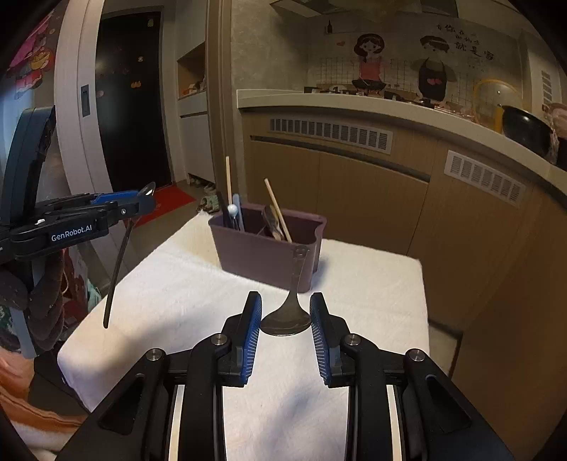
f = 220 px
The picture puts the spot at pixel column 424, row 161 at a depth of 22 in.
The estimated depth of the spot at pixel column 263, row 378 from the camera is 10 in.
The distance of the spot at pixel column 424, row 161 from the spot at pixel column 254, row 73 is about 39 in.
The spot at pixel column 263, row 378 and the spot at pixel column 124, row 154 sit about 98 in from each other.
